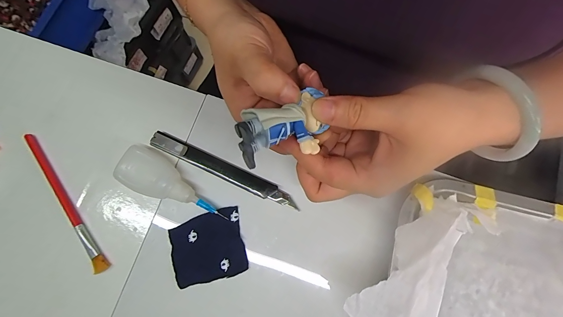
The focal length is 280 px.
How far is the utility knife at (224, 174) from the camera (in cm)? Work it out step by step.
Opposite edges: (151, 137), (299, 208)
Actual size parallel to the image plane ≈ 14.7 cm
Size in the image = sqrt((299 - 151)^2 + (208 - 137)^2) = 164 px
Distance from the camera = focal length * actual size / size in the image = 280 * 14.7 / 164 = 25.1 cm
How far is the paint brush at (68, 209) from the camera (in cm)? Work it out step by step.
Opposite edges: (24, 136), (104, 271)
Actual size parallel to the image plane ≈ 14.0 cm
Size in the image = sqrt((104 - 24)^2 + (271 - 136)^2) = 157 px
Distance from the camera = focal length * actual size / size in the image = 280 * 14.0 / 157 = 25.0 cm
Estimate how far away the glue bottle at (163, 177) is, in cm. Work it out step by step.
Opposite edges: (117, 162), (227, 218)
Actual size parallel to the image plane ≈ 10.7 cm
Size in the image = sqrt((227 - 117)^2 + (218 - 162)^2) = 123 px
Distance from the camera = focal length * actual size / size in the image = 280 * 10.7 / 123 = 24.4 cm
